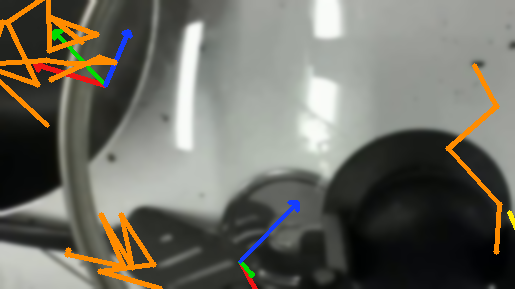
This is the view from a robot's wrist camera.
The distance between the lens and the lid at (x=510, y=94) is 0.338m.
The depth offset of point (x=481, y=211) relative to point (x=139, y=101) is -0.227m.
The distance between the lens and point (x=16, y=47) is 0.396m.
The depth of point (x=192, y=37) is 0.353m.
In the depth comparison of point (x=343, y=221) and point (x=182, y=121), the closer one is point (x=343, y=221).
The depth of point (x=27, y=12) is 0.388m.
